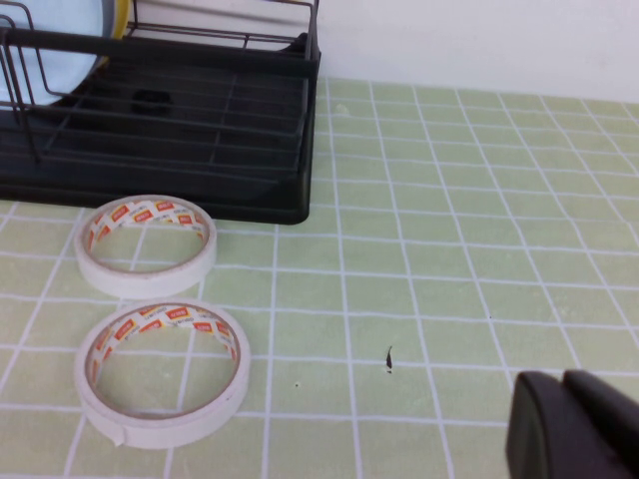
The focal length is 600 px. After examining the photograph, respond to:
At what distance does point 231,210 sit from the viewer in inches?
17.92

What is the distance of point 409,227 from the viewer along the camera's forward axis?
478 mm

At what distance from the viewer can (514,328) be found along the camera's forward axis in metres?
0.404

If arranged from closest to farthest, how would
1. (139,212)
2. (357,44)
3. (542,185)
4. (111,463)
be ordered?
(111,463)
(139,212)
(542,185)
(357,44)

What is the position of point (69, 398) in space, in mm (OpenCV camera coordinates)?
(-134, 79, 330)

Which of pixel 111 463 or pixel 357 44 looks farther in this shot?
pixel 357 44

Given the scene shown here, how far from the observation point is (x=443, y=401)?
0.353 meters

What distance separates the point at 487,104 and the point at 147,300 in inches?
17.61

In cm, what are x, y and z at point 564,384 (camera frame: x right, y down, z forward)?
(4.4, 2.3, 10.8)

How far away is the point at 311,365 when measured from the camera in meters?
0.363

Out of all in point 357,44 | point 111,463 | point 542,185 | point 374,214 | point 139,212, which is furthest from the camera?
point 357,44

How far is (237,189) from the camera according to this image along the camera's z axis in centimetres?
45.0

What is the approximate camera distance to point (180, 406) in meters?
0.332

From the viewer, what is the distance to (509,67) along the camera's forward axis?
683mm

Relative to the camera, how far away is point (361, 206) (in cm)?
49.4

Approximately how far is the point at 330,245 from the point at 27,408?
0.737 feet

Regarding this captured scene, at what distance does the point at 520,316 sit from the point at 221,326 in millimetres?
202

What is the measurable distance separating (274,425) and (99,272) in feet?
0.489

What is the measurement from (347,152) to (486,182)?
127mm

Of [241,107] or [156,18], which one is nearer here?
[241,107]

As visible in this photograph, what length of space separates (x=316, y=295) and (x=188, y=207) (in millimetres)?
117

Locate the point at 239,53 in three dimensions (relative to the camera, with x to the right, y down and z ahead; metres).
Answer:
(-0.047, -0.120, 0.367)

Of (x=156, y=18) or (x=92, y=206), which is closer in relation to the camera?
(x=92, y=206)
